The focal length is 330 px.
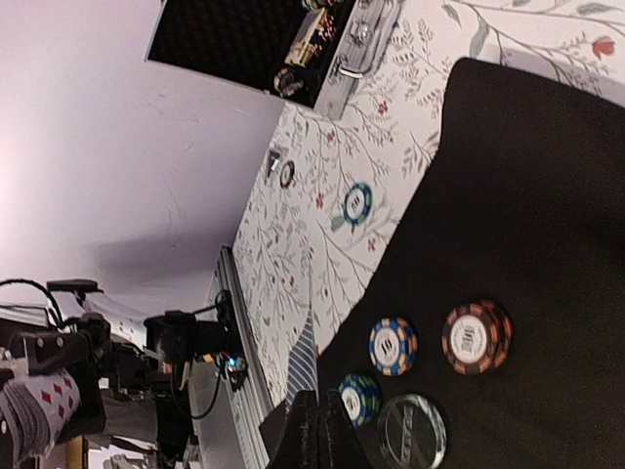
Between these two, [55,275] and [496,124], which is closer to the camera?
[496,124]

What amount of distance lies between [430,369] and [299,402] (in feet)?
0.489

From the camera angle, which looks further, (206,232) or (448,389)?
(206,232)

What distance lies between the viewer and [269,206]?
1.670 feet

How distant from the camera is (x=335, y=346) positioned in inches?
11.75

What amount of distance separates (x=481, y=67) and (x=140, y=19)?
1.679ft

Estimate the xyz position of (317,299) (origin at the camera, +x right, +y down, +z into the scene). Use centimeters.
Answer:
(0.4, 6.9, 34.3)

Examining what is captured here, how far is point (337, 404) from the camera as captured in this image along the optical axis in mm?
81

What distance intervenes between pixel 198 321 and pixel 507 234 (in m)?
0.509

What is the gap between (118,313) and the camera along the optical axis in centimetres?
52.1

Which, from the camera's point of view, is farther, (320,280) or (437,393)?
(320,280)

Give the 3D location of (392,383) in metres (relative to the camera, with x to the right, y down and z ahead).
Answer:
(0.058, 0.112, 0.226)

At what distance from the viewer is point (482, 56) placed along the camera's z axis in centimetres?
19.4

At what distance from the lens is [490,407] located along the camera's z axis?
154 mm

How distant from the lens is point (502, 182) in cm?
16.5

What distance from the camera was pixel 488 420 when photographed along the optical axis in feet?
0.500

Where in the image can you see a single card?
[304,357]

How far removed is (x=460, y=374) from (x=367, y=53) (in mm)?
304
